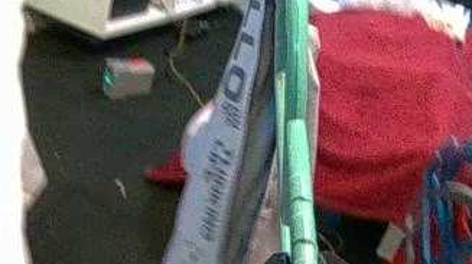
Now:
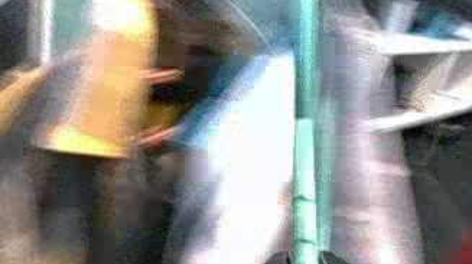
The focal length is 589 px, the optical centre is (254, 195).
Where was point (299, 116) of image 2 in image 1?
moved
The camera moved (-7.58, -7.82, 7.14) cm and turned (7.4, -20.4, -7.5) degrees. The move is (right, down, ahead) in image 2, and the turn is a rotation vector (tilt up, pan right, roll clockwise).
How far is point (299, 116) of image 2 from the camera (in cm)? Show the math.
In image 1: it moved, so can't triangulate
Estimated depth ≈ 12.1 cm
